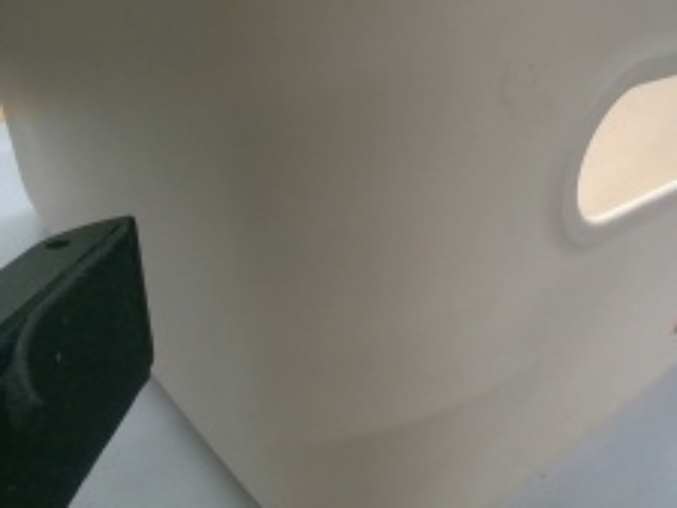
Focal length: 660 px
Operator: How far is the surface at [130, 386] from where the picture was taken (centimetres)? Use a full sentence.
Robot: From where the picture was taken, the surface at [130, 386] is about 9.1 centimetres away.
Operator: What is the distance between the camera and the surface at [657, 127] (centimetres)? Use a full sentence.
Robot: In this image, the depth of the surface at [657, 127] is roughly 20.9 centimetres.
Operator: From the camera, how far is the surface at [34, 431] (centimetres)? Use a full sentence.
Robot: Relative to the camera, the surface at [34, 431] sits at a depth of 7.1 centimetres.
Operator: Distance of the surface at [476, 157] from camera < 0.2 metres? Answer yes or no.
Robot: yes
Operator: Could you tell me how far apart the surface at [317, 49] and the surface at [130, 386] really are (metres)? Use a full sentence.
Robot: Measured point to point, the surface at [317, 49] and the surface at [130, 386] are 0.051 metres apart.
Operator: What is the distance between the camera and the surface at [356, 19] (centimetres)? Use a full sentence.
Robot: In this image, the depth of the surface at [356, 19] is roughly 8.0 centimetres.
